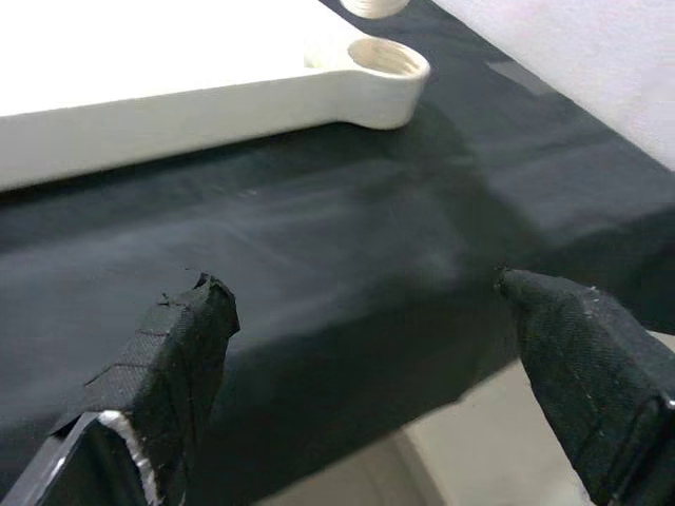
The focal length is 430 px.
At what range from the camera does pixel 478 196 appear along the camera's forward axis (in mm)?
264

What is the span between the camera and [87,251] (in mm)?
183

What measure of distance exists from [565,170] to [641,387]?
277 mm

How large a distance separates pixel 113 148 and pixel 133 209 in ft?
0.11

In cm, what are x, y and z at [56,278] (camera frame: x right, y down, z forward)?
(-11.5, 1.1, 17.2)

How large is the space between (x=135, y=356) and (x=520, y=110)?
1.212 ft

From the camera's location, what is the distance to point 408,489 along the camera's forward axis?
0.78 meters

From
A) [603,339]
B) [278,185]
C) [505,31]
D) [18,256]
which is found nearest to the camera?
[603,339]

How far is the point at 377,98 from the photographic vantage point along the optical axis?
0.27 meters

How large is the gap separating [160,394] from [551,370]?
7.0 cm

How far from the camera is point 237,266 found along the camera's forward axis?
19.3 centimetres

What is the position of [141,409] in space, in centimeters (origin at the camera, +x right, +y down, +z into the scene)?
(-2.9, 2.3, 6.2)

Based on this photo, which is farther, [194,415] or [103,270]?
[103,270]

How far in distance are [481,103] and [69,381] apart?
0.34 metres

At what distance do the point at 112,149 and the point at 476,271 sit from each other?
190 millimetres

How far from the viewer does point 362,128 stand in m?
0.29

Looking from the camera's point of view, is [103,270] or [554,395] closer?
[554,395]

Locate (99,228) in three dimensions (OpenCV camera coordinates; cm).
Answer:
(-10.9, -1.1, 19.2)

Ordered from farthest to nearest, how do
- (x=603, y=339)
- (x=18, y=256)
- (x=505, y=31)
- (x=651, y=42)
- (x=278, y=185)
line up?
(x=505, y=31)
(x=651, y=42)
(x=278, y=185)
(x=18, y=256)
(x=603, y=339)

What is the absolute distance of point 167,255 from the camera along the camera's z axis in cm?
18.9

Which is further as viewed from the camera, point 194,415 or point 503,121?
point 503,121

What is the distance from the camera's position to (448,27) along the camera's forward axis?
45.2 cm

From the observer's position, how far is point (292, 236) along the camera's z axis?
21.1 cm
